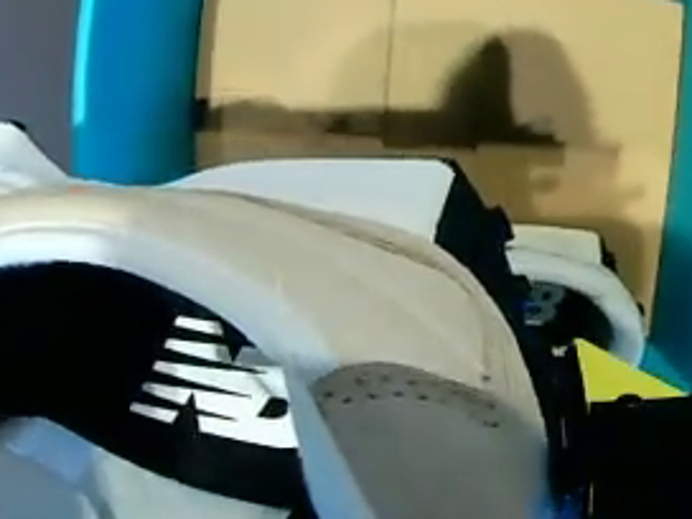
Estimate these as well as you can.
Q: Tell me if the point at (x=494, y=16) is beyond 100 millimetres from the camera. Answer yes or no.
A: yes
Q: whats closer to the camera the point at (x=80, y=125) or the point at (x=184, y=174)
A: The point at (x=80, y=125) is closest.
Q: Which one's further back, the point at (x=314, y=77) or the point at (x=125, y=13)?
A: The point at (x=314, y=77) is deeper.
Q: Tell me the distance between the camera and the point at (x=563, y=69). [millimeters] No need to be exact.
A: 325 millimetres.
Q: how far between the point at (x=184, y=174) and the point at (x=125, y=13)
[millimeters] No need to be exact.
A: I get 134 millimetres.
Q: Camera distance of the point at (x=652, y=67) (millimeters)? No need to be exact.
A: Roughly 313 millimetres from the viewpoint.
